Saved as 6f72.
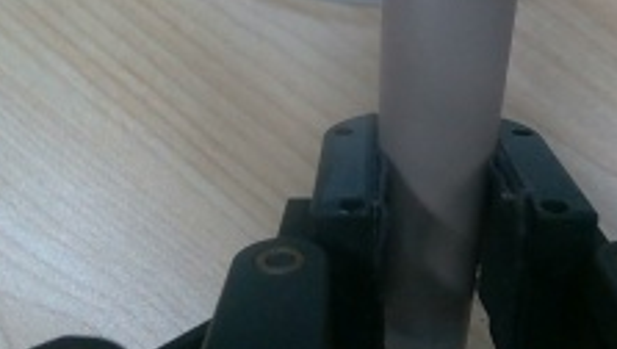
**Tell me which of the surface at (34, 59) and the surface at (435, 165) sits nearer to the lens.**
Out of the surface at (34, 59) and the surface at (435, 165), closest to the camera is the surface at (435, 165).

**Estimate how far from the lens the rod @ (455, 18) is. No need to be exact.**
Measured from the camera, the rod @ (455, 18) is 70 mm away.

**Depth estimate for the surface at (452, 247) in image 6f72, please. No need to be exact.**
The distance from the camera to the surface at (452, 247) in image 6f72 is 90 mm.

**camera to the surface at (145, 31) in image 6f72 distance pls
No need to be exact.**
The z-distance from the camera to the surface at (145, 31) in image 6f72 is 164 mm.

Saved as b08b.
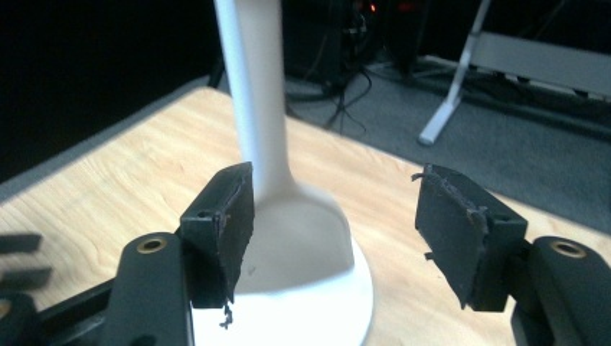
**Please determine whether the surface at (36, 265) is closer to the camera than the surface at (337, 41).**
yes

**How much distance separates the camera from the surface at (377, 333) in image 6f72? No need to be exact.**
The surface at (377, 333) in image 6f72 appears at a camera distance of 83 mm.

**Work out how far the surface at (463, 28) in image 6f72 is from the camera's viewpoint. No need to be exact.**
The camera's distance to the surface at (463, 28) in image 6f72 comes out to 71 mm.

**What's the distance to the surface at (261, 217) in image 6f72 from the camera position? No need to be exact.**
The depth at the surface at (261, 217) in image 6f72 is 155 mm.

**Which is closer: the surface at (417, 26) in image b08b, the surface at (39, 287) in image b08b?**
Looking at the surface at (417, 26) in image b08b and the surface at (39, 287) in image b08b, what sits nearer the lens is the surface at (39, 287) in image b08b.

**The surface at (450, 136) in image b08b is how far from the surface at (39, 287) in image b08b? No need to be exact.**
The estimated distance from the surface at (450, 136) in image b08b to the surface at (39, 287) in image b08b is 1514 mm.

